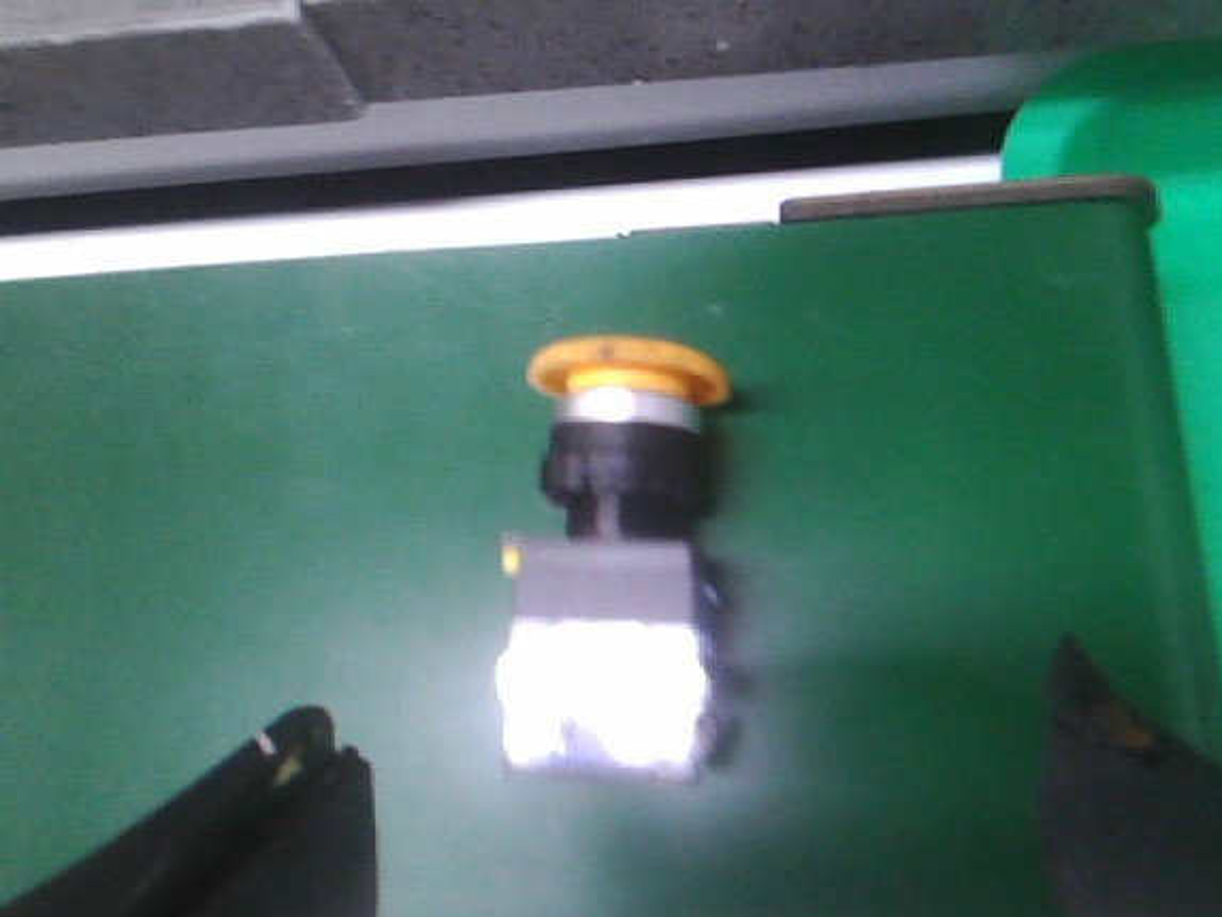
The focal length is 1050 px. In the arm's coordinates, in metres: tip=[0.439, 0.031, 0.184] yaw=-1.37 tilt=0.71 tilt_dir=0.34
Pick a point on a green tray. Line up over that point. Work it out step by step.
Green tray: at (267, 468)
Where the gripper would land: (757, 808)
Offset right in the picture: about -0.100 m
Offset up in the picture: about 0.071 m
Picture right, in the arm's axes = (cos(yaw), sin(yaw)) = (cos(-1.37), sin(-1.37)) = (0.199, -0.980)
Picture up, in the arm's axes = (-sin(yaw), cos(yaw)) = (0.980, 0.199)
Move = offset right * picture right + offset up * picture up = -0.100 * (0.199, -0.980) + 0.071 * (0.980, 0.199) = (0.050, 0.112) m
Target = tip + move = (0.439, 0.031) + (0.050, 0.112) = (0.489, 0.143) m
Distance to move = sqrt(0.050^2 + 0.112^2) = 0.123 m
Lined up already (within 0.02 m)? 0.123 >= 0.02, so no
